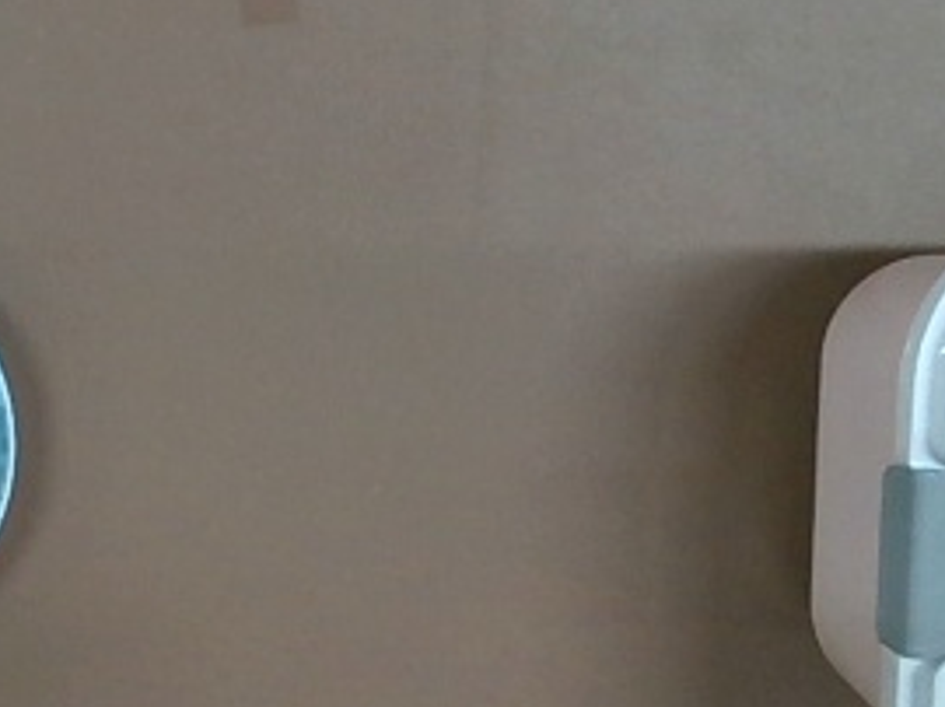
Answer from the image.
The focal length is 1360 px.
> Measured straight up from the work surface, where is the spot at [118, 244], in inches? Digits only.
0.0
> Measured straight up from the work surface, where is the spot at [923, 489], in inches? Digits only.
6.0
